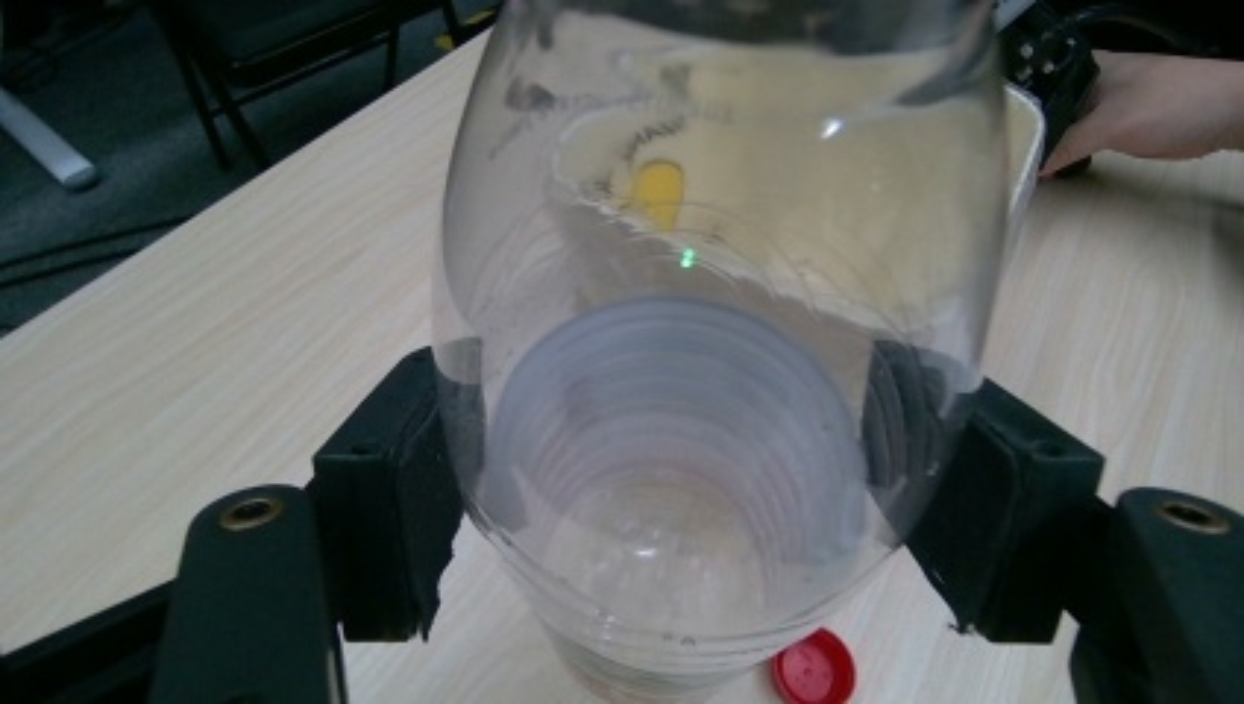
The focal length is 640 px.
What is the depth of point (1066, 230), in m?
0.421
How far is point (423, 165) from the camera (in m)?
0.454
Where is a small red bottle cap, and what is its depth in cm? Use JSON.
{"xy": [814, 667], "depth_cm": 26.6}
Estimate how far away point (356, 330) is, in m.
0.369
